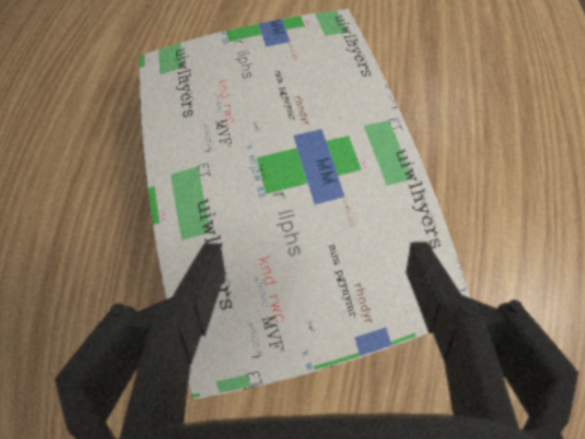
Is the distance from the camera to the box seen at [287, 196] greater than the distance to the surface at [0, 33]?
No.
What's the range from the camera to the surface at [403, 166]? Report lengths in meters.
0.191 m from the camera.
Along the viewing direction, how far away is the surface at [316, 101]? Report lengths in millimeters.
The depth is 203 mm.
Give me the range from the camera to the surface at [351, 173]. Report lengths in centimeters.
Estimated at 19.0 cm.
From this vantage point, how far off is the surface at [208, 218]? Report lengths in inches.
About 7.3 in.
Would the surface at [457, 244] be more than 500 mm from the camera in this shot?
No.
